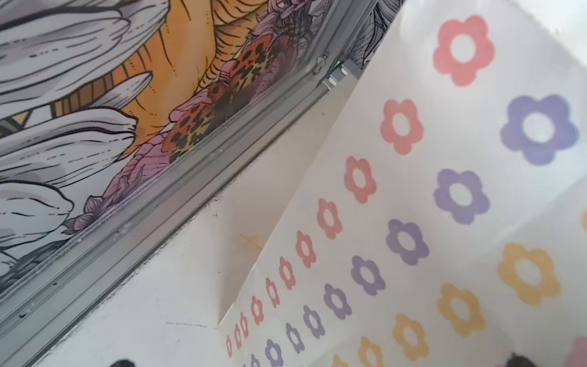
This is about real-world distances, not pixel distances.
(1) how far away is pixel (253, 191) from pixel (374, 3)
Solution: About 10.4 inches.
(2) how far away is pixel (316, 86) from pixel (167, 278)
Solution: About 10.7 inches.
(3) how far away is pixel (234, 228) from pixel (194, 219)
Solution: About 1.3 inches.
